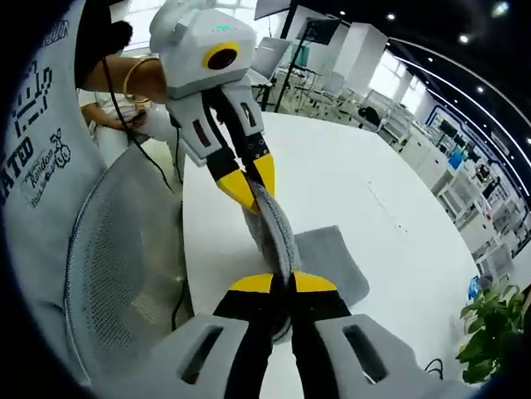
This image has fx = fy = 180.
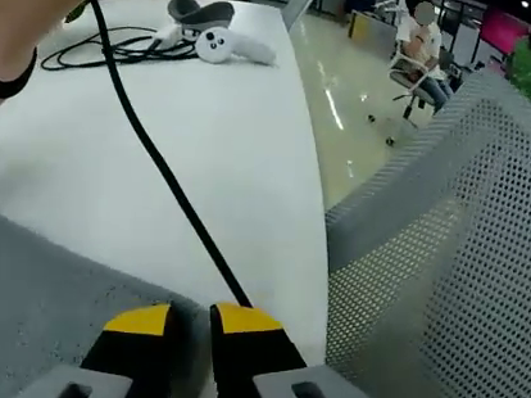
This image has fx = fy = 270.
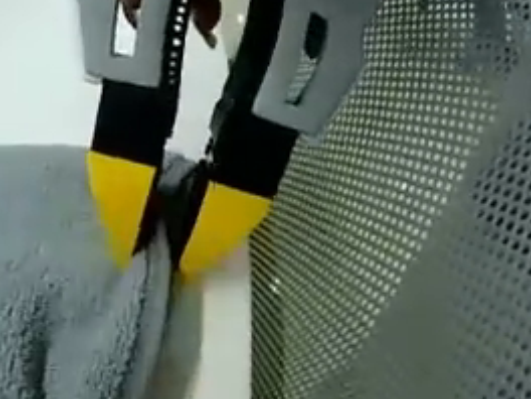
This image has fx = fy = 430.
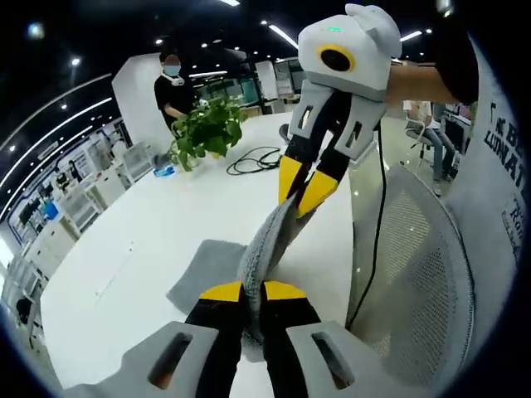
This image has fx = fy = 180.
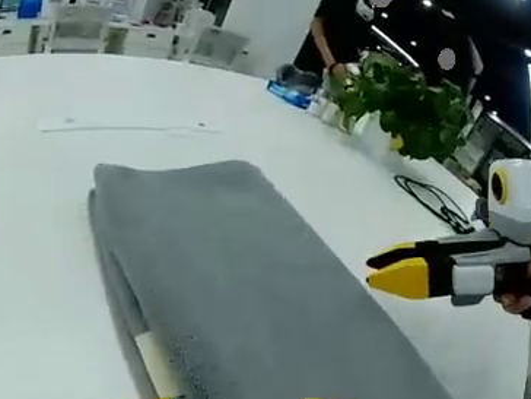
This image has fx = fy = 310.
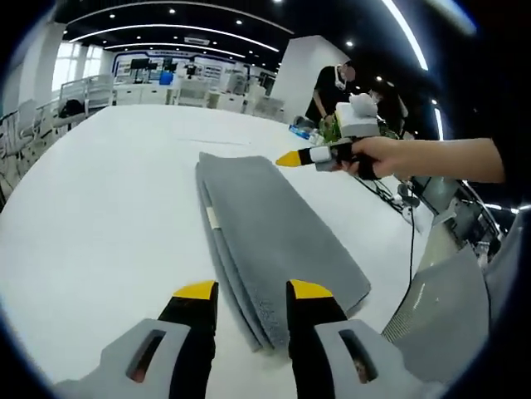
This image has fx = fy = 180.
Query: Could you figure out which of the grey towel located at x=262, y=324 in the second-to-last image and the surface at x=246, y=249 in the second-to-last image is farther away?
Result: surface at x=246, y=249 in the second-to-last image
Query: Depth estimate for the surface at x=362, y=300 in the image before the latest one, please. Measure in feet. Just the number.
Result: 0.8
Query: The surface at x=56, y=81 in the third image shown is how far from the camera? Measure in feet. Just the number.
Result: 0.8
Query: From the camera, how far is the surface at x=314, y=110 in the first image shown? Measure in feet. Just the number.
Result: 10.8
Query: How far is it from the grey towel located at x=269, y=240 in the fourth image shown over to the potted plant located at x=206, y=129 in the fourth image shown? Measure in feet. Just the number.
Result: 2.1
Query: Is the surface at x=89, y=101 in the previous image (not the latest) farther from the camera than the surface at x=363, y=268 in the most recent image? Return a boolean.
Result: True
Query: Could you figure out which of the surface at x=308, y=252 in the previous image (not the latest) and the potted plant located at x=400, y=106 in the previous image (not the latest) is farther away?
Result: potted plant located at x=400, y=106 in the previous image (not the latest)
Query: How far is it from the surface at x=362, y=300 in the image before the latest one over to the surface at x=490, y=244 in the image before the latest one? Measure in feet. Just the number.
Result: 0.4
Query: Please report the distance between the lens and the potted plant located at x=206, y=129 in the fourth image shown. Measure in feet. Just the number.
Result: 2.1
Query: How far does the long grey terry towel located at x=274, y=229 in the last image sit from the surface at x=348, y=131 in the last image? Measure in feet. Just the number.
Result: 0.6
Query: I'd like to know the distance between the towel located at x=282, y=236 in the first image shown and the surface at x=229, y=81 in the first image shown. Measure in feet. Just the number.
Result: 0.5
